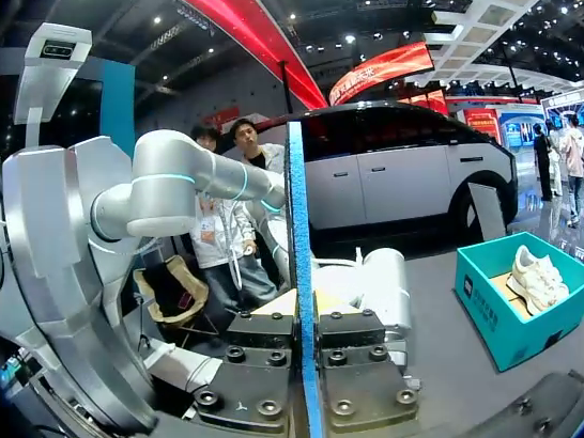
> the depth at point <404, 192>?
2.324 meters
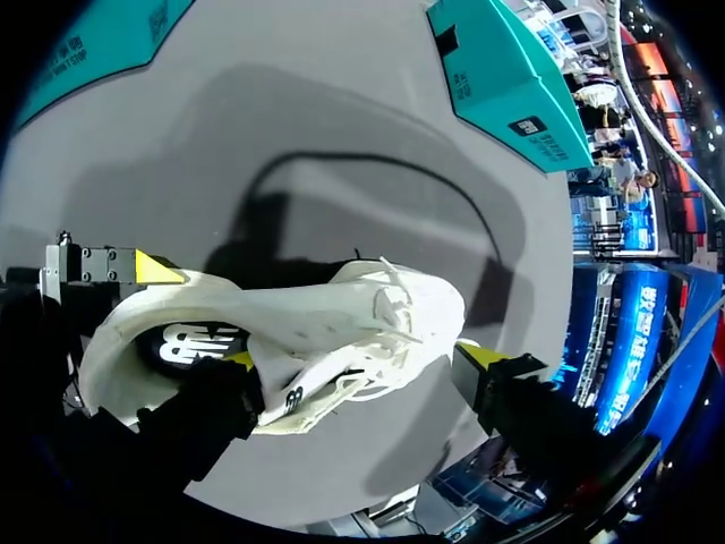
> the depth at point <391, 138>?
0.235 meters
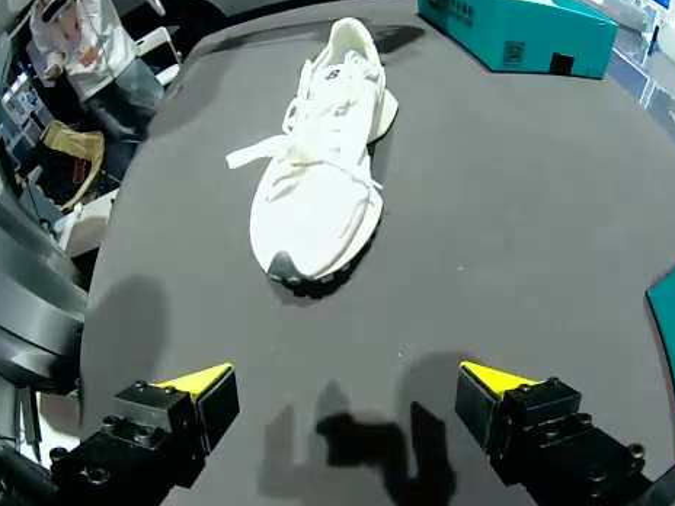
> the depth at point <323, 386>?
0.212 meters
